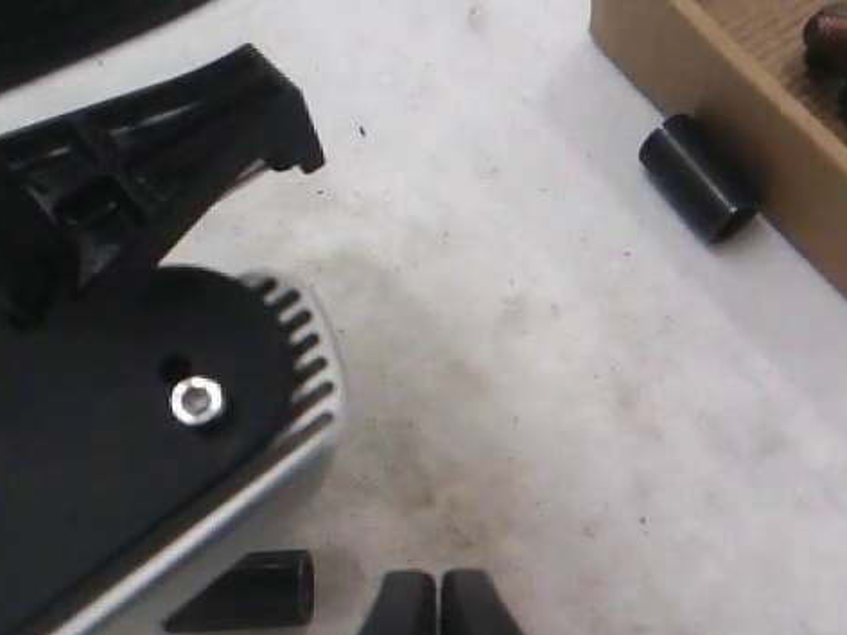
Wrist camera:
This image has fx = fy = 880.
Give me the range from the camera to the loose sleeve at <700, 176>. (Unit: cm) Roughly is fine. about 24 centimetres
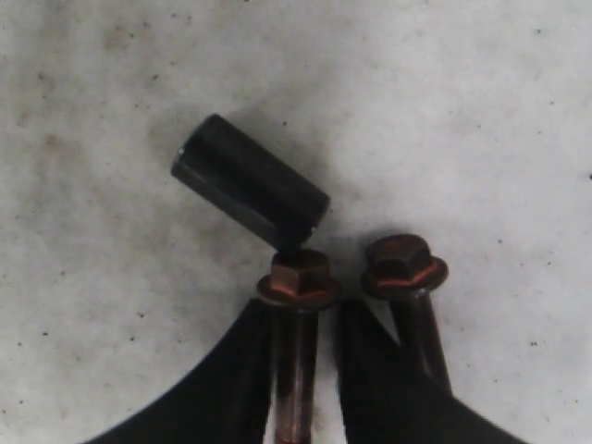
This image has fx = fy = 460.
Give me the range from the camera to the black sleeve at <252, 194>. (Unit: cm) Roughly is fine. about 10 centimetres
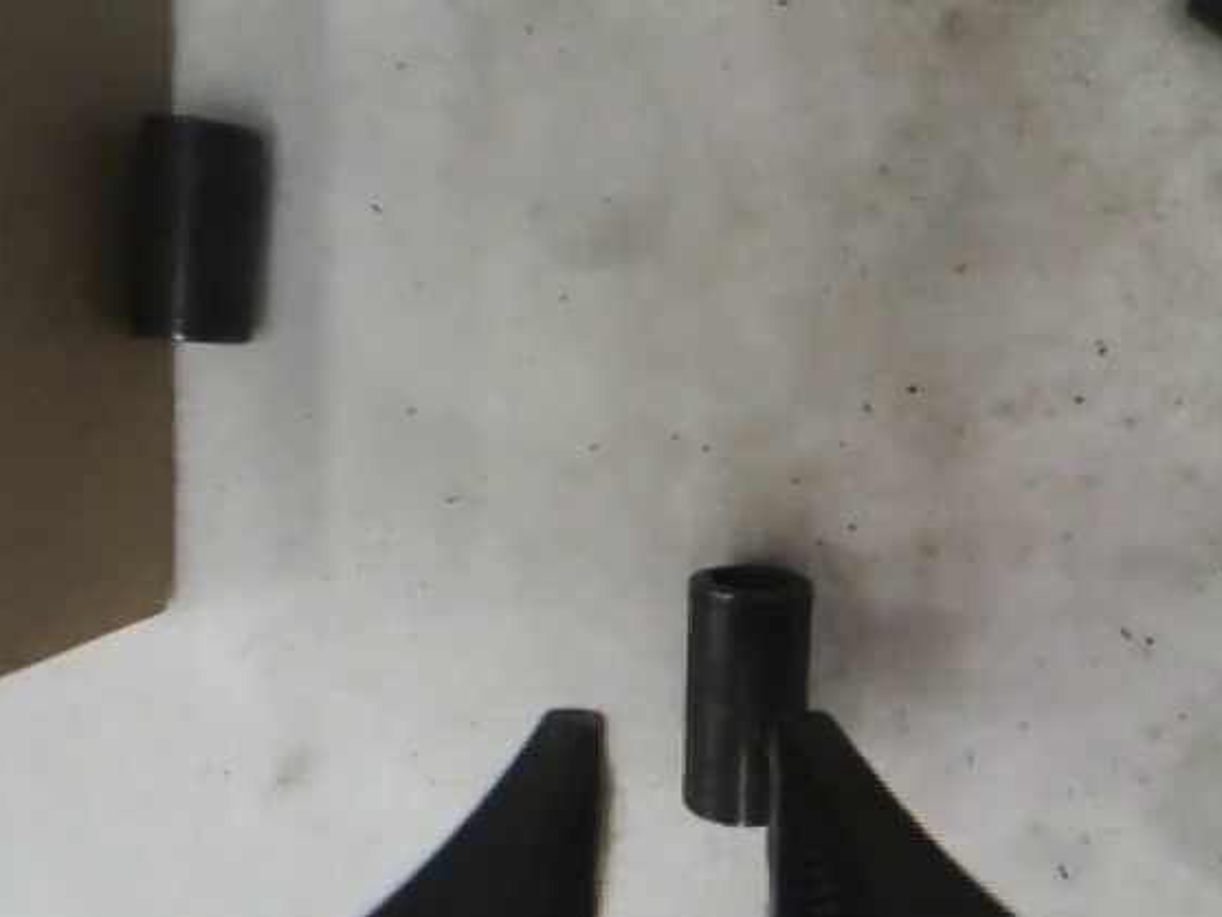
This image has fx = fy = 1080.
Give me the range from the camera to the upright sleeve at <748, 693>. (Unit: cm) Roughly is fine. about 15 centimetres
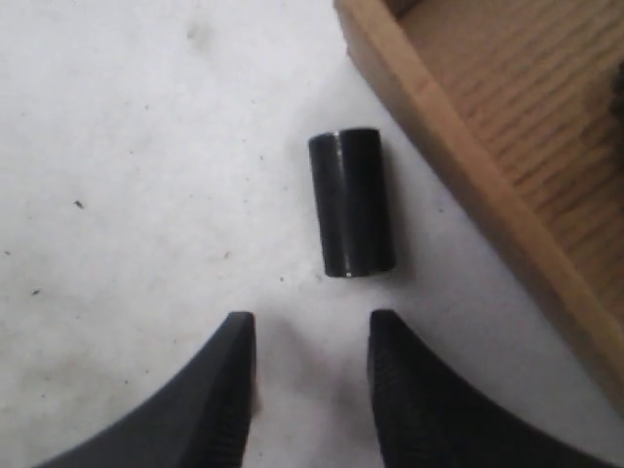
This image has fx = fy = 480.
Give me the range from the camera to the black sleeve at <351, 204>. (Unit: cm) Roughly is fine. about 11 centimetres
